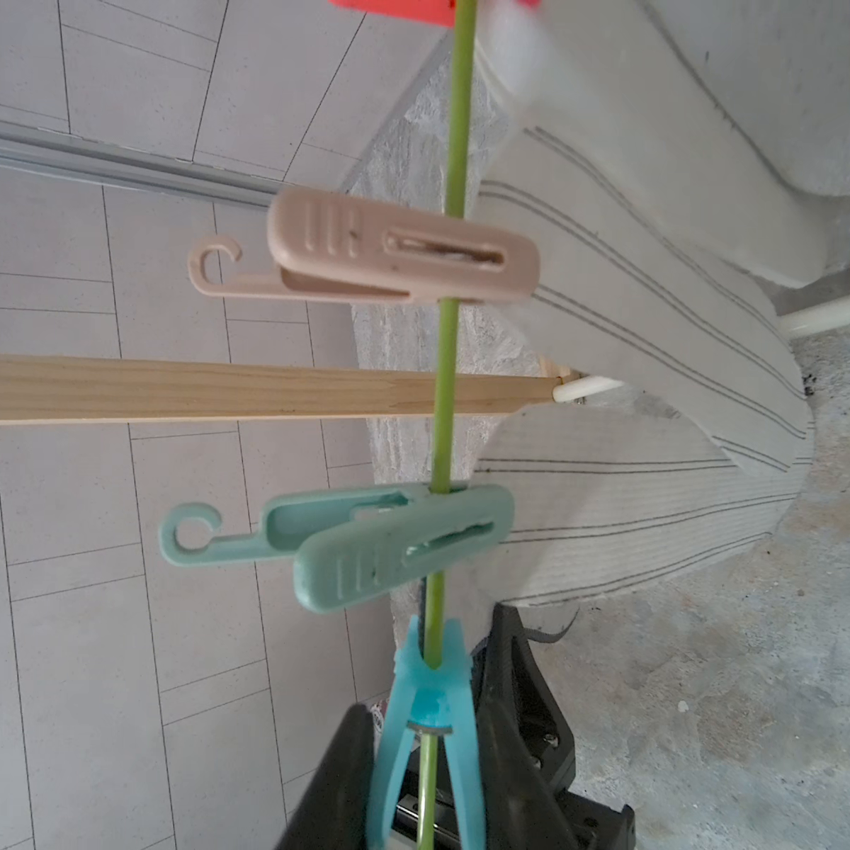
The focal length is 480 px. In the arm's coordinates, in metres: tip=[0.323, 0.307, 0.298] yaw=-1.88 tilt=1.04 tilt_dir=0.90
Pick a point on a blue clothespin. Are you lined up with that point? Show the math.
Blue clothespin: at (443, 706)
Going straight down, the gripper lands at: (435, 716)
Offset right in the image ≈ -0.001 m
Offset up in the image ≈ 0.000 m
Image right, in the arm's axes = (cos(yaw), sin(yaw)) = (cos(-1.88), sin(-1.88)) = (-0.304, -0.953)
Image up, in the arm's axes = (-sin(yaw), cos(yaw)) = (0.953, -0.304)
Move = offset right × image right + offset up × image up = -0.001 × (-0.304, -0.953) + 0.000 × (0.953, -0.304) = (0.000, 0.001) m
Goal = tip + move = (0.323, 0.307) + (0.000, 0.001) = (0.323, 0.308) m
Distance to move = √(0.000² + 0.001²) = 0.001 m
Lined up (within 0.02 m)? 0.001 < 0.02, so yes
